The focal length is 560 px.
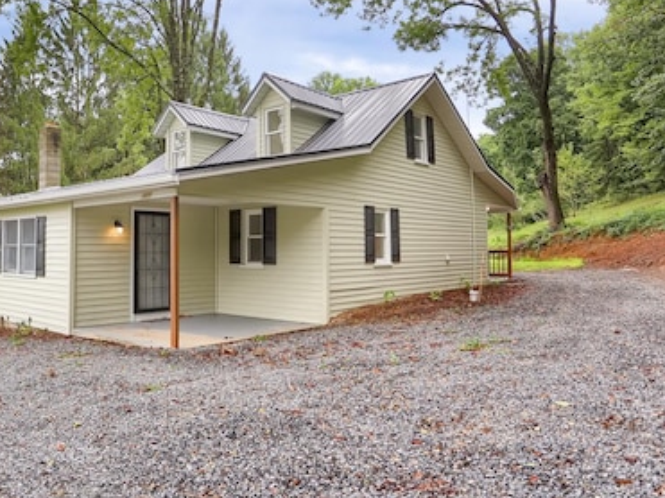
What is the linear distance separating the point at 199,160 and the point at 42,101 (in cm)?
1280

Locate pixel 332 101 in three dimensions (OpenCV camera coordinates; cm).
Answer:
(-3, -341, 1279)

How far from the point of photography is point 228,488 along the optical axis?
364 cm

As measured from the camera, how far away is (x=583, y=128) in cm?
3010

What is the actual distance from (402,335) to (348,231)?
3077 mm

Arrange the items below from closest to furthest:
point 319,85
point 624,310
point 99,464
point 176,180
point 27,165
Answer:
point 99,464 < point 176,180 < point 624,310 < point 27,165 < point 319,85

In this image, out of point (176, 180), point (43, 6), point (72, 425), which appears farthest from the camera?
point (43, 6)

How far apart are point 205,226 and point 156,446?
7805 mm

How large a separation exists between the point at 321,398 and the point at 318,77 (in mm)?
36056

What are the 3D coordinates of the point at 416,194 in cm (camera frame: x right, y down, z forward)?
(188, -128, 1315)

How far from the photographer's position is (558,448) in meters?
4.08

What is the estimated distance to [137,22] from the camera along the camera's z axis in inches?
727

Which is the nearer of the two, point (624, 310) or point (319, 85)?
point (624, 310)

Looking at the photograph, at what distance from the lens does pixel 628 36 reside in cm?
2531

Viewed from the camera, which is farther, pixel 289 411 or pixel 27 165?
pixel 27 165

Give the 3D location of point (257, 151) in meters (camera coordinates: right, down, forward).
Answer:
(-1.66, -2.15, 12.06)

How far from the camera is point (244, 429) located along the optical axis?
4583 millimetres

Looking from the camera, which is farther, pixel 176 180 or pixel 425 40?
pixel 425 40

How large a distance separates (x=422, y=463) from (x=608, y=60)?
28.4 meters

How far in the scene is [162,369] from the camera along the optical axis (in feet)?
22.3

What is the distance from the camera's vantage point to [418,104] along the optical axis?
13.0 metres

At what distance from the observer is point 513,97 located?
1172 inches

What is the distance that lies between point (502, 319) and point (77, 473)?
6889 mm
